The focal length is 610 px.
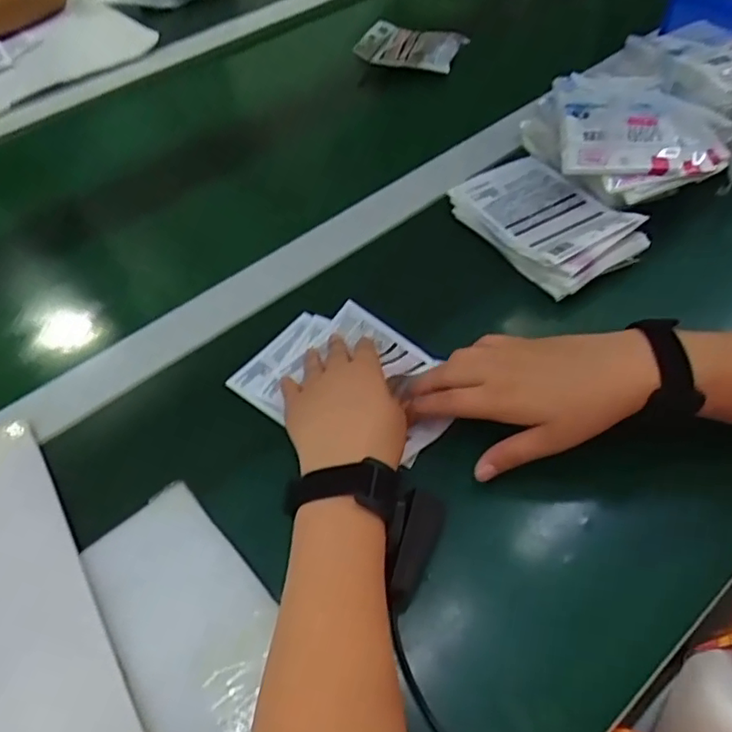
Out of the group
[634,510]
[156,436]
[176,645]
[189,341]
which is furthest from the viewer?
[189,341]

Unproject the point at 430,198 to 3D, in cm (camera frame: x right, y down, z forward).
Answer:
(7.2, -18.7, 67.6)

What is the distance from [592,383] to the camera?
39.2 cm

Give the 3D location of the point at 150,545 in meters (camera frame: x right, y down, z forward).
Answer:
(-0.146, 0.122, 0.411)

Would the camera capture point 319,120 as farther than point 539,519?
Yes

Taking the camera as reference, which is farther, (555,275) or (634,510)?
(555,275)

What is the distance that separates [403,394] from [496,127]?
400mm

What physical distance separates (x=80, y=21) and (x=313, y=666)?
988 millimetres

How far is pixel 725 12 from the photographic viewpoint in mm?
741

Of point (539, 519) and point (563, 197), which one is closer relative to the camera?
point (539, 519)

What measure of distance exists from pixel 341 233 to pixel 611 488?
38.3 cm

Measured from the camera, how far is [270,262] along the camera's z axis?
0.567 metres

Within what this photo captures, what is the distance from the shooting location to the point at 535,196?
592 mm

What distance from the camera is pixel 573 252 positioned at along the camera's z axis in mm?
521

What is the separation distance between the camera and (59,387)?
1.713 feet

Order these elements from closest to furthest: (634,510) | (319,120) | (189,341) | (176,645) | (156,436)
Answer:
(176,645)
(634,510)
(156,436)
(189,341)
(319,120)

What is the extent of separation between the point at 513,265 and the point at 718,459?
237 millimetres

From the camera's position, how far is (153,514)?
1.393 ft

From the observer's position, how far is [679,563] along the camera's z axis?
15.95 inches

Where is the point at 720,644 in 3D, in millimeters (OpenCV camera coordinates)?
(213, 167, 363)

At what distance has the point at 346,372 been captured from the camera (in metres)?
0.443

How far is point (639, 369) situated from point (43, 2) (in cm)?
97.4

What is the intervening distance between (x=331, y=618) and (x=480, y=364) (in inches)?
7.72
